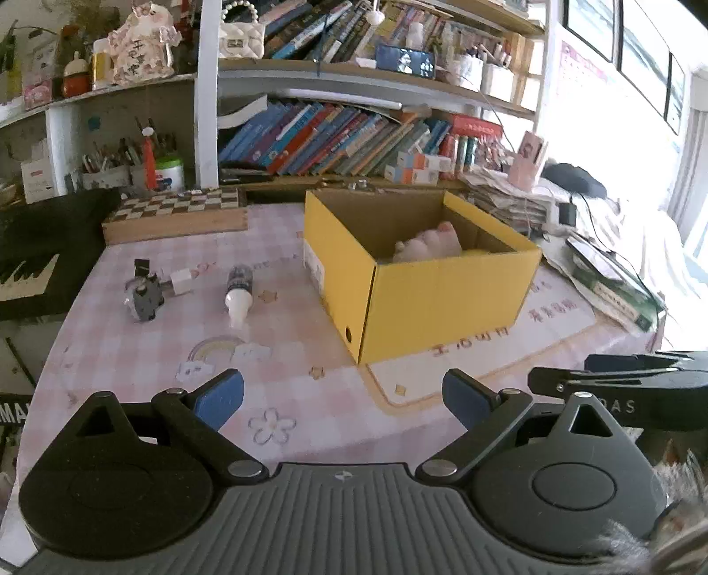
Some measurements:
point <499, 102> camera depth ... 75.0 centimeters
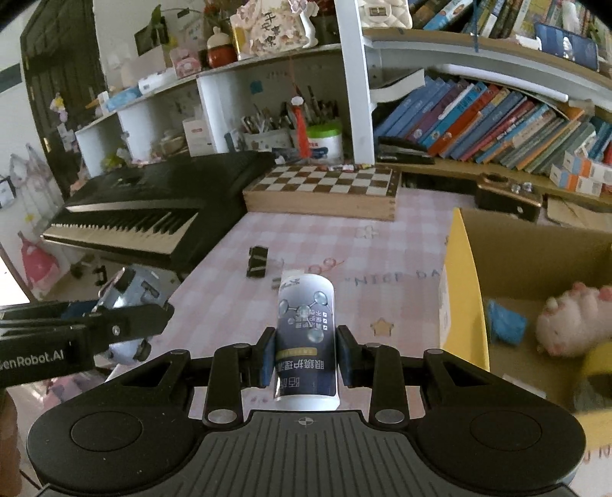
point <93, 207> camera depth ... 72.6 centimeters
